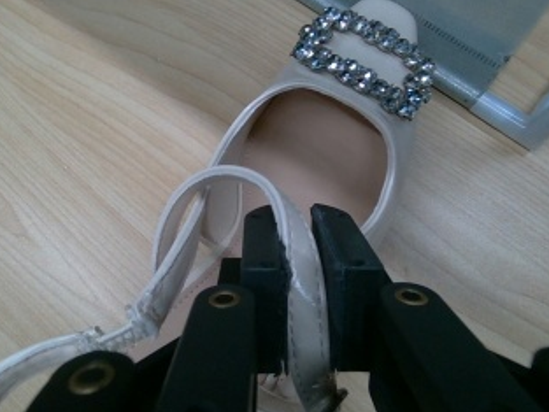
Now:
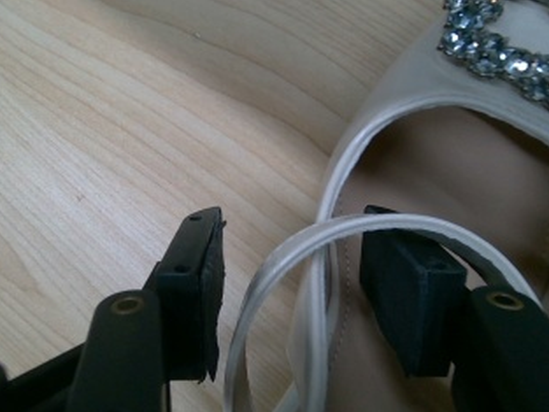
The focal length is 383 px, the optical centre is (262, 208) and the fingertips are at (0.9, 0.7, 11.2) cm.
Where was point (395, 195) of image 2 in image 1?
[279, 153]
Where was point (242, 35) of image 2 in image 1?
[189, 60]
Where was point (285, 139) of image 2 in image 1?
[216, 128]
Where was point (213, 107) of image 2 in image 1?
[166, 107]
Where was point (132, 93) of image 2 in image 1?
[109, 97]
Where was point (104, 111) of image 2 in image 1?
[88, 108]
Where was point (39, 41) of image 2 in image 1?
[45, 61]
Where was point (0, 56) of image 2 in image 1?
[15, 71]
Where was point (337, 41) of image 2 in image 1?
[254, 64]
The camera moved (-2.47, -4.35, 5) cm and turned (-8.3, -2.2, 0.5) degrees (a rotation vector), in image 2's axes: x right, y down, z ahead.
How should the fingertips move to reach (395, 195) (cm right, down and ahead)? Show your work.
Same point in image 1: (279, 153)
Lens distortion: small
With the camera's turn undone = (279, 153) rotated by (8.3, 2.2, -0.5) degrees = (294, 94)
Parallax in x = 294 − 395 = -101 px
Pixels from centre = 294 − 262 = 32 px
Depth = (focal length × move right − pixels from centre × move ahead) / parallax = (383 × (-2.47) − 32 × 5) / (-101) = (-946.01 − 160) / (-101) = -1106.01 / (-101) = 11.0 cm
Right of the camera = (x − centre x) × depth / focal length = (395 − 262) × 11.0 / 383 = 3.8 cm
Down from the camera = (y − centre y) × depth / focal length = (195 − 208) × 11.0 / 383 = -0.4 cm
Offset = (right, down, depth) − fingertips = (3.8, -0.4, 11.0) − (0.9, 0.7, 11.2) = (2.9, -1.1, -0.2) cm
Would the fingertips close on that exact spot? maybe
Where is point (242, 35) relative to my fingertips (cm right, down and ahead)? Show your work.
Same point in image 1: (189, 60)
Lens distortion: small
With the camera's turn undone = (189, 60) rotated by (8.3, 2.2, -0.5) degrees = (198, -6)
Parallax in x = 198 − 242 = -44 px
Pixels from centre = 198 − 262 = -64 px
Depth = (focal length × move right − pixels from centre × move ahead) / parallax = (383 × (-2.47) − (-64) × 5) / (-44) = (-946.01 − (-320)) / (-44) = -626.01 / (-44) = 14.2 cm
Right of the camera = (x − centre x) × depth / focal length = (242 − 262) × 14.2 / 383 = -0.7 cm
Down from the camera = (y − centre y) × depth / focal length = (35 − 208) × 14.2 / 383 = -6.4 cm
Offset = (right, down, depth) − fingertips = (-0.7, -6.4, 14.2) − (0.9, 0.7, 11.2) = (-1.6, -7.1, 3.0) cm
Would the fingertips close on that exact spot? no
